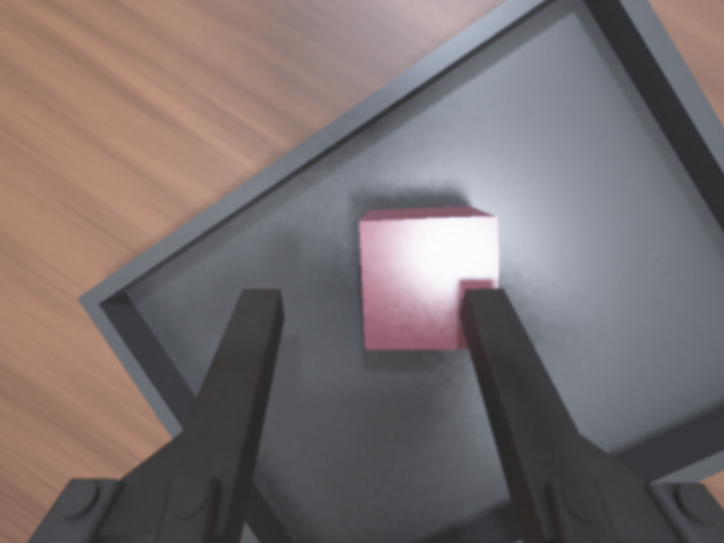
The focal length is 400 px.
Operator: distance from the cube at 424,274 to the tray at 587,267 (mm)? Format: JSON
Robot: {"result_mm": 61}
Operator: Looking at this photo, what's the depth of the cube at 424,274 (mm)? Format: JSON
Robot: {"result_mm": 99}
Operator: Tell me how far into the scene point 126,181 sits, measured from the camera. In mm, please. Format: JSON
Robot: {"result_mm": 137}
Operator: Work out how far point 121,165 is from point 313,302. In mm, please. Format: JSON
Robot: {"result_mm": 83}
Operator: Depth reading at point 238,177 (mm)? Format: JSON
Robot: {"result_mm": 133}
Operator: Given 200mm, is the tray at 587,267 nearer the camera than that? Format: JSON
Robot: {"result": true}
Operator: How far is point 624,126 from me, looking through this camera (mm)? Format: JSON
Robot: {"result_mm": 117}
